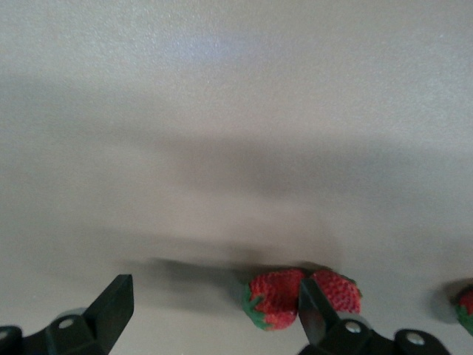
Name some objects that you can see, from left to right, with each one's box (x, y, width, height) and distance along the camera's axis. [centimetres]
1. red strawberry: [242, 268, 63, 63]; 15.8 cm
2. red strawberry: [311, 268, 50, 46]; 15.9 cm

